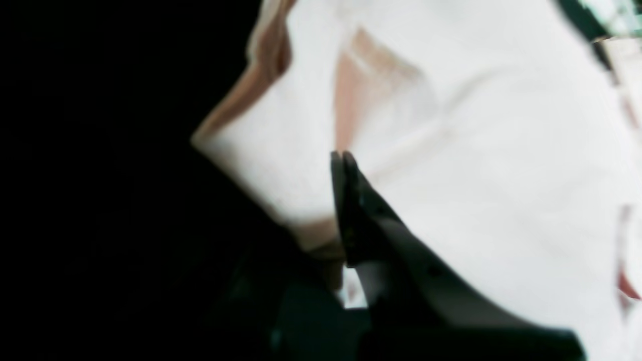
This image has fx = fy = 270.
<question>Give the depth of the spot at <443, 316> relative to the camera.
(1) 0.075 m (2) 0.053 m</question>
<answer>(2)</answer>
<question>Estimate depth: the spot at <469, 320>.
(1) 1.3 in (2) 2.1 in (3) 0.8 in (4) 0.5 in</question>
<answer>(2)</answer>
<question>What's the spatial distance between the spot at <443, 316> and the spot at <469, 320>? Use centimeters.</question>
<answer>0.5 cm</answer>
